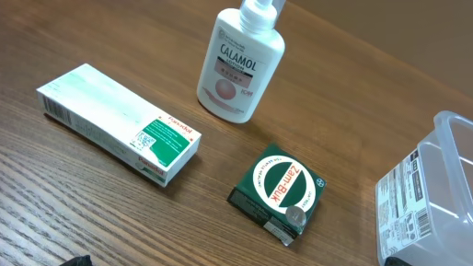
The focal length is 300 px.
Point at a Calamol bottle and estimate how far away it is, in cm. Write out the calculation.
Location: (248, 45)
Opposite edges: (209, 47), (276, 66)
Apparent span = √((276 − 209)² + (66 − 47)²) = 70 px
True span ≈ 6.1 cm
Distance from the camera = focal length × true span ÷ apparent span = 300 × 6.1 ÷ 70 = 26.1 cm
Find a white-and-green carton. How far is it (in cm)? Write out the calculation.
Location: (153, 142)
Opposite edges: (54, 80), (185, 162)
Apparent span = √((185 − 54)² + (162 − 80)²) = 155 px
True span ≈ 12.2 cm
Distance from the camera = focal length × true span ÷ apparent span = 300 × 12.2 ÷ 155 = 23.6 cm
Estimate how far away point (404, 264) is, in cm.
8.4
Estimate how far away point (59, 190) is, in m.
0.211
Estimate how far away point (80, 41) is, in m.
0.307
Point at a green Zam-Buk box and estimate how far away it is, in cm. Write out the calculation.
Location: (276, 194)
Opposite edges: (249, 170), (310, 217)
Apparent span = √((310 − 249)² + (217 − 170)²) = 77 px
True span ≈ 6.2 cm
Distance from the camera = focal length × true span ÷ apparent span = 300 × 6.2 ÷ 77 = 24.2 cm
